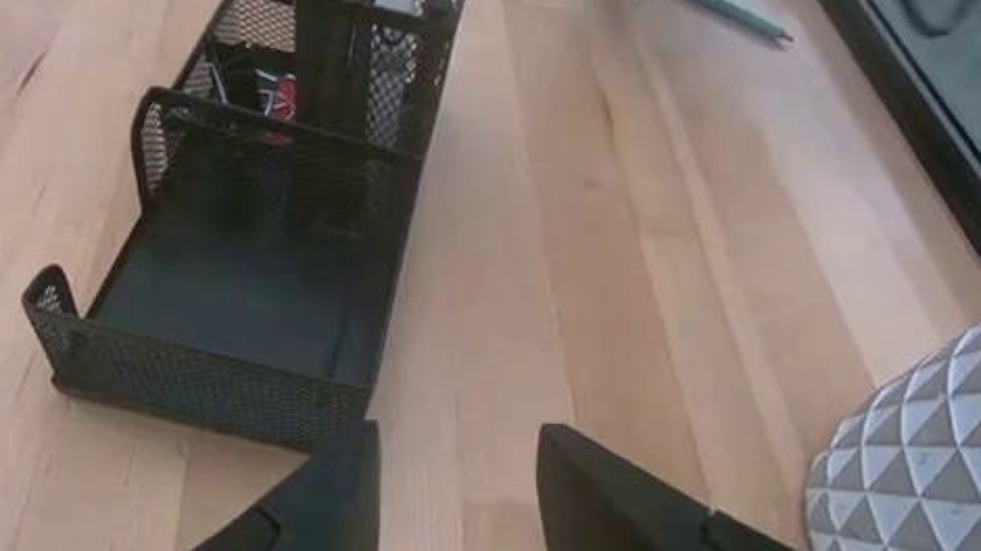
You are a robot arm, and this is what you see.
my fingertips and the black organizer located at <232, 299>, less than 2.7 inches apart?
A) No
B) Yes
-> A
